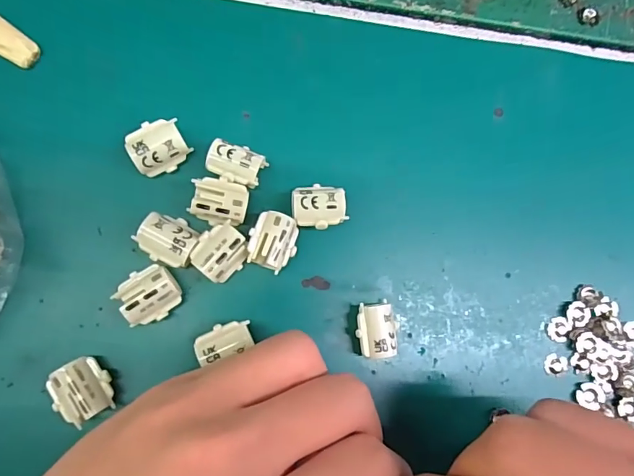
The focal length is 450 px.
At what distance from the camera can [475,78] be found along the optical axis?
0.699 feet

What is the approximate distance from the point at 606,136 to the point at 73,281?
251 millimetres

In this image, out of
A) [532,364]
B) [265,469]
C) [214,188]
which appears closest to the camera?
[265,469]

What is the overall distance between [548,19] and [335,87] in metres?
0.11

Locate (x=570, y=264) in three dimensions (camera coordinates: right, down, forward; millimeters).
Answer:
(119, 12, 210)

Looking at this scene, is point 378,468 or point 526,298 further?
point 526,298

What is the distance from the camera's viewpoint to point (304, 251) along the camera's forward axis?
0.634 feet

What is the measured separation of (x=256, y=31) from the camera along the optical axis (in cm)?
20.6

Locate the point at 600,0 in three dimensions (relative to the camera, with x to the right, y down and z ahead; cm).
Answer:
(14.1, -11.8, 22.6)

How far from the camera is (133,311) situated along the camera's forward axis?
0.565 feet

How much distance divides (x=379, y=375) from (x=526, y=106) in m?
0.14

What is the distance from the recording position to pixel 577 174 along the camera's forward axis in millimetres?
216

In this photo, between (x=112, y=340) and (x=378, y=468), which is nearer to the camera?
(x=378, y=468)

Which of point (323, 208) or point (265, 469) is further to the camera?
point (323, 208)

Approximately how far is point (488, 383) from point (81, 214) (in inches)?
7.36

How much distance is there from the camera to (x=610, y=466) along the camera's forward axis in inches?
4.74

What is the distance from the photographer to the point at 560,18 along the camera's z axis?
0.732 ft

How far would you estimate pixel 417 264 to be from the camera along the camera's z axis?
0.661 ft

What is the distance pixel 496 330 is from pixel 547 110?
0.358 ft

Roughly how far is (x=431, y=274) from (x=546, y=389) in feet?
0.24

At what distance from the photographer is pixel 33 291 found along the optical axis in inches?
7.08

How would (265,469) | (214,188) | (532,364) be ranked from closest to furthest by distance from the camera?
1. (265,469)
2. (214,188)
3. (532,364)

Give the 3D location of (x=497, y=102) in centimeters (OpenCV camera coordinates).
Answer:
(8.6, -6.4, 21.4)
